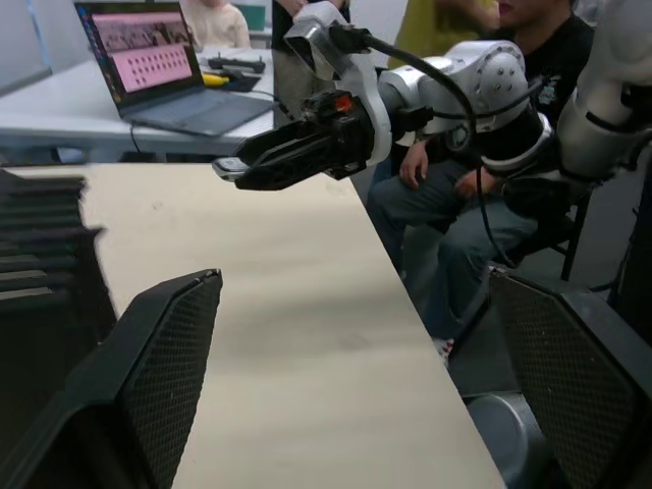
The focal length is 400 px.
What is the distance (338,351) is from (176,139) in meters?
0.691

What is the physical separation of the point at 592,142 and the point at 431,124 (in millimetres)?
137

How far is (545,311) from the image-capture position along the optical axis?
77 millimetres

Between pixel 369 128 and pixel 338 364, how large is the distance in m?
0.189

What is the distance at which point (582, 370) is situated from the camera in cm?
6.7

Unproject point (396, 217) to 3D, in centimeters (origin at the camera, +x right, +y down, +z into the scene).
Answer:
(21.2, -7.5, 116.3)

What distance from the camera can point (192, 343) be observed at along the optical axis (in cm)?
8.2

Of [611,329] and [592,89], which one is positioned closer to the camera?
[611,329]

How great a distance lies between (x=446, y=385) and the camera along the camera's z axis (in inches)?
12.59

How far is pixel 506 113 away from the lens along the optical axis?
13.16 inches

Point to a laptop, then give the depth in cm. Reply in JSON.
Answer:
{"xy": [153, 61], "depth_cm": 93.9}

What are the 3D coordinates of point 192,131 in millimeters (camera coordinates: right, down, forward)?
(-283, -240, 857)

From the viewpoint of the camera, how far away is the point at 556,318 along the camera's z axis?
7.4cm

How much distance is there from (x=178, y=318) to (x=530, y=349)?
0.072 m

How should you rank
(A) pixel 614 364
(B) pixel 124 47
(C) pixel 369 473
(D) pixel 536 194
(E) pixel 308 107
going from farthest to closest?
(B) pixel 124 47 → (D) pixel 536 194 → (E) pixel 308 107 → (C) pixel 369 473 → (A) pixel 614 364

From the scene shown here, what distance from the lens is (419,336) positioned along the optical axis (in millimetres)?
363

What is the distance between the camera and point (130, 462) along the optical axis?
2.37 inches

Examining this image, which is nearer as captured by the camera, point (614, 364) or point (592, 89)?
point (614, 364)
